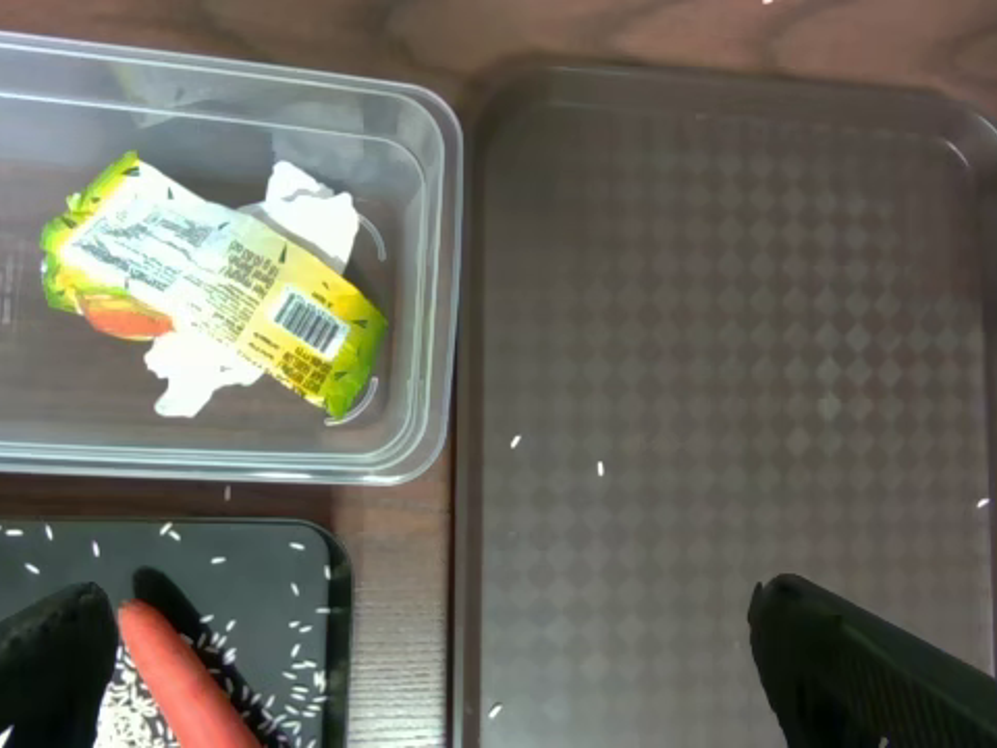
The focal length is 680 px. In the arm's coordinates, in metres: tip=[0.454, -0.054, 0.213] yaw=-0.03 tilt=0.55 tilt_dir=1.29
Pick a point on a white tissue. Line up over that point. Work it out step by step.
White tissue: at (202, 366)
Spot straight below the gripper: (357, 484)
Offset right in the picture ≈ -0.069 m
Offset up in the picture ≈ 0.051 m
Picture right, in the arm's axes = (cos(yaw), sin(yaw)) = (cos(-0.03), sin(-0.03)) = (1.000, -0.030)
Picture up, in the arm's axes = (-sin(yaw), cos(yaw)) = (0.030, 1.000)
Move = offset right × picture right + offset up × picture up = -0.069 × (1.000, -0.030) + 0.051 × (0.030, 1.000) = (-0.067, 0.053) m
Goal = tip + move = (0.454, -0.054) + (-0.067, 0.053) = (0.387, -0.001) m
Length of the move = √((-0.067)² + 0.053²) = 0.085 m
Lined up before moving (within 0.02 m)? 0.085 ≥ 0.02, so no
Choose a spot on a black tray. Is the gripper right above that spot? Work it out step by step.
Black tray: at (746, 360)
Spot straight below the gripper: (357, 484)
Offset right in the picture ≈ 0.192 m
Offset up in the picture ≈ 0.063 m
Picture right, in the arm's axes = (cos(yaw), sin(yaw)) = (cos(-0.03), sin(-0.03)) = (1.000, -0.030)
Picture up, in the arm's axes = (-sin(yaw), cos(yaw)) = (0.030, 1.000)
Move = offset right × picture right + offset up × picture up = 0.192 × (1.000, -0.030) + 0.063 × (0.030, 1.000) = (0.194, 0.057) m
Goal = tip + move = (0.454, -0.054) + (0.194, 0.057) = (0.648, 0.003) m
Length of the move = √(0.194² + 0.057²) = 0.202 m
Lined up (within 0.02 m)? 0.202 ≥ 0.02, so no
